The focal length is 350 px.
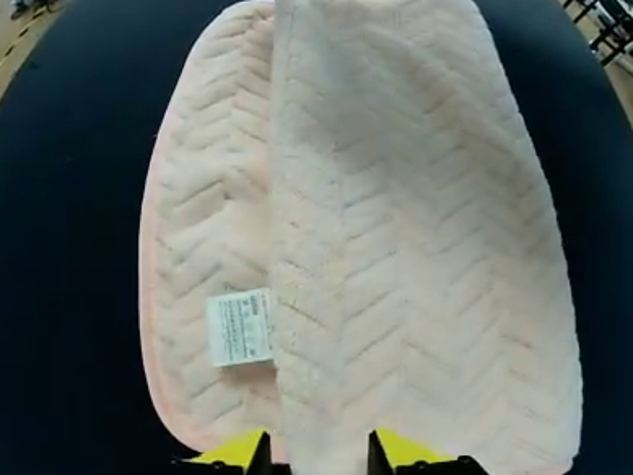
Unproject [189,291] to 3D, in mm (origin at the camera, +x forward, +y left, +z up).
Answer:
(141, 55, -22)

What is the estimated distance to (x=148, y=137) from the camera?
178mm

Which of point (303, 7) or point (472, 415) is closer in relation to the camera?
point (472, 415)

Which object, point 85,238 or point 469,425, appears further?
point 85,238

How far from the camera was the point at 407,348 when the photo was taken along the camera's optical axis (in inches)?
5.24

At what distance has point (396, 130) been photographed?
17.3cm

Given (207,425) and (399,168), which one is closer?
(207,425)

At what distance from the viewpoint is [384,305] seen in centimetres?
13.8

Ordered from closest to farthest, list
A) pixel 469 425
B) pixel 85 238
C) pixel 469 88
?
pixel 469 425 → pixel 85 238 → pixel 469 88

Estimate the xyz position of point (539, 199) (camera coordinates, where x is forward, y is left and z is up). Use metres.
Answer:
(0.164, -0.124, 0.027)

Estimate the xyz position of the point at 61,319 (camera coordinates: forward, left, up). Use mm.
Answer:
(138, 132, -36)

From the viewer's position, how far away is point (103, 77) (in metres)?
0.19

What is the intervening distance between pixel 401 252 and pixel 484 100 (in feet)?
0.39

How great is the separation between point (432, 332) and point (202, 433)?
0.11 meters

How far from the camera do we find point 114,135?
6.93 inches

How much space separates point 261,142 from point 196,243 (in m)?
0.06

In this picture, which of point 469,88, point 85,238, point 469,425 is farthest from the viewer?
point 469,88

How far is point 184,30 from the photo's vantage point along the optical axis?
21.3cm

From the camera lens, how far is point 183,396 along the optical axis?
0.13 metres

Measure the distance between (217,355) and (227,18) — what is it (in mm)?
225

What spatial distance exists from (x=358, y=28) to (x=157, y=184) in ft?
0.51

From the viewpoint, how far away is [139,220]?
161mm

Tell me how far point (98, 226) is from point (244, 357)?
10.6cm
